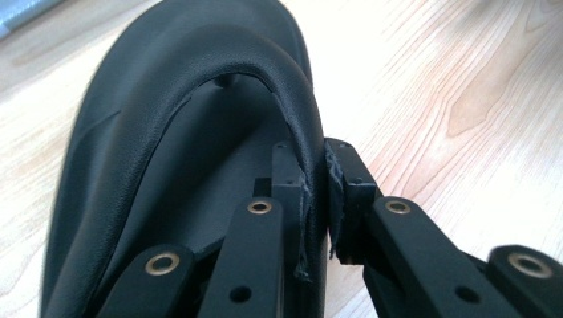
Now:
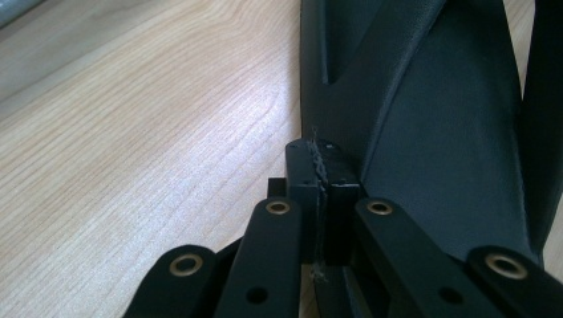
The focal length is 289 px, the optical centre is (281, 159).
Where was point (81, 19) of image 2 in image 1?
out of view
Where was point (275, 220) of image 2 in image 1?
on the gripper
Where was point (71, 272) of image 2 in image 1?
hidden
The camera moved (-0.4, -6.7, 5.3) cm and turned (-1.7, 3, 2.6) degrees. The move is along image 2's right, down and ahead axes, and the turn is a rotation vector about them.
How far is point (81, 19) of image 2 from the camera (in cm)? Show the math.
In image 1: out of view, so can't triangulate
Estimated depth ≈ 14.3 cm
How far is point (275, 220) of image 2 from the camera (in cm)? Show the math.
In image 1: it moves with the camera, so can't triangulate
Estimated depth ≈ 7.0 cm
